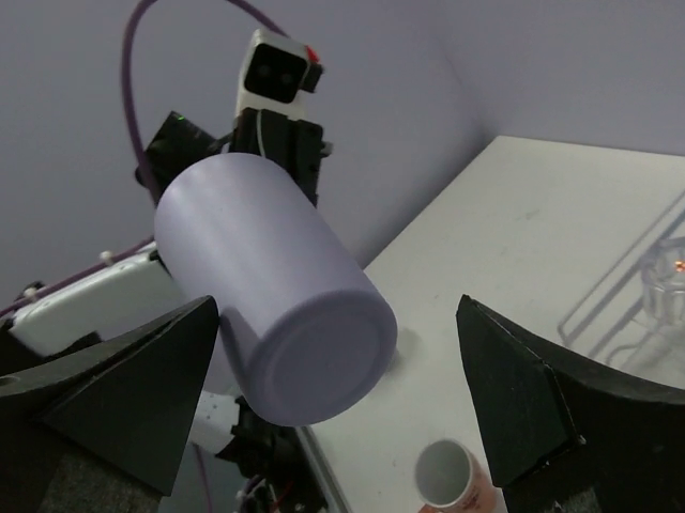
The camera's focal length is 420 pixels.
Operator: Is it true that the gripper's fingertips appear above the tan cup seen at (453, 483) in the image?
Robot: Yes.
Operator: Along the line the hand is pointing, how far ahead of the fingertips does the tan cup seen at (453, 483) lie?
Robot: 0.9 in.
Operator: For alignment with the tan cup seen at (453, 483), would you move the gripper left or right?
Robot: Right.
